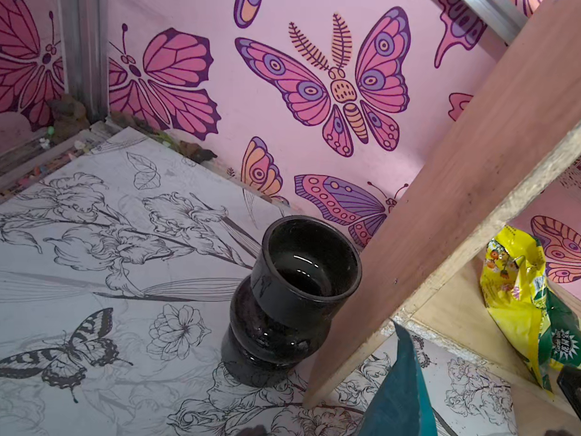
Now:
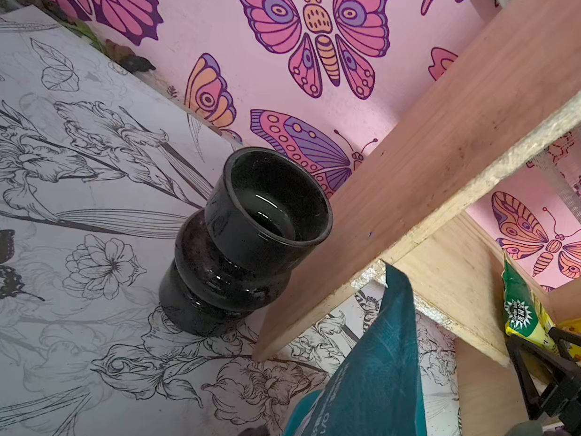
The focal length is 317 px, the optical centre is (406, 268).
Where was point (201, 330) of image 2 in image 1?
[256, 381]
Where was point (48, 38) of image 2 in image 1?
[139, 149]
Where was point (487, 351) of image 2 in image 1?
[530, 389]
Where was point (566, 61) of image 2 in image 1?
[557, 101]
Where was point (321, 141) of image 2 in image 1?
[357, 193]
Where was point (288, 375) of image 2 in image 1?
[336, 421]
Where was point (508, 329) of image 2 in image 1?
[553, 361]
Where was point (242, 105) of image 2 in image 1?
[287, 173]
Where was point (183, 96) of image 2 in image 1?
[239, 174]
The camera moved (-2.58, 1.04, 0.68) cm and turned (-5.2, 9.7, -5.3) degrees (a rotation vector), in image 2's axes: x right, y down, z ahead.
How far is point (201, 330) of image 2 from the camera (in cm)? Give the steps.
In image 1: (256, 381)
Lens distortion: small, but non-square pixels can throw off triangulation
Depth by eye ≈ 31.9 cm
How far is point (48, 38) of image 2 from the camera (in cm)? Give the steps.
In image 1: (139, 149)
Lens distortion: small, but non-square pixels can throw off triangulation
Depth by eye ≈ 35.7 cm
